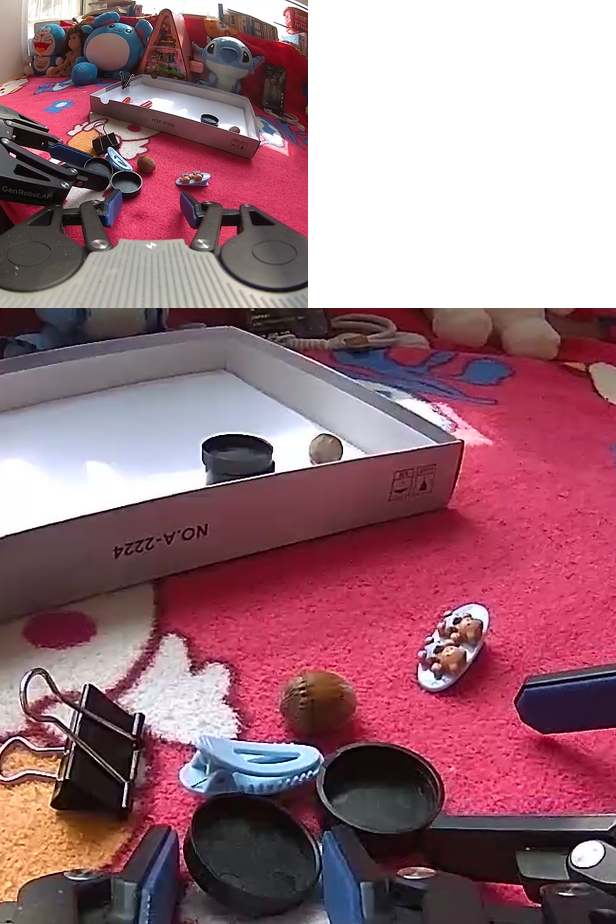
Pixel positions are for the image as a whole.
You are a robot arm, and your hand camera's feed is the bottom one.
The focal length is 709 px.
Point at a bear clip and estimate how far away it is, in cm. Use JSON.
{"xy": [452, 649], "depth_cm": 22.5}
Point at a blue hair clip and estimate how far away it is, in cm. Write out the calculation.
Location: (251, 763)
Endpoints: (187, 763), (315, 778)
Size in the image = √((315 − 187)² + (778 − 763)²) = 129 px
Real size ≈ 3.4 cm
Depth = focal length × real size ÷ size in the image = 709 × 3.4 ÷ 129 = 18.7 cm
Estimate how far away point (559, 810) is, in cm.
18.7
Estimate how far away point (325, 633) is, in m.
0.25
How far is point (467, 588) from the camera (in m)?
0.27
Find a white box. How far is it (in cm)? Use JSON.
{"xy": [109, 549], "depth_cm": 24.1}
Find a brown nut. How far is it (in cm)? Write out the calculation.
Location: (317, 701)
Endpoints: (285, 725), (350, 682)
Size in the image = √((350 − 285)² + (725 − 682)²) = 78 px
Real size ≈ 2.3 cm
Depth = focal length × real size ÷ size in the image = 709 × 2.3 ÷ 78 = 20.9 cm
